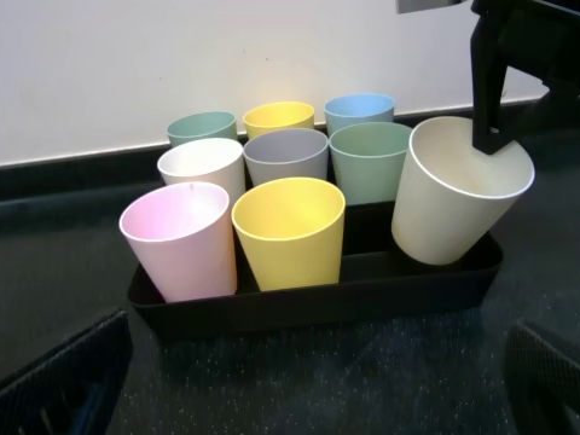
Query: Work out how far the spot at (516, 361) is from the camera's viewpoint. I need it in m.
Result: 0.091 m or so.
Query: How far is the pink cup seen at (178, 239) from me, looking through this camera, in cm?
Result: It's 24.7 cm away.
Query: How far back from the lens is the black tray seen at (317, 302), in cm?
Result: Close to 27.4 cm.
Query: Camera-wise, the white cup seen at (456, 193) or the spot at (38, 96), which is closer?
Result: The white cup seen at (456, 193) is in front.
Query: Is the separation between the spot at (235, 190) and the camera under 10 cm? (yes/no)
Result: No.
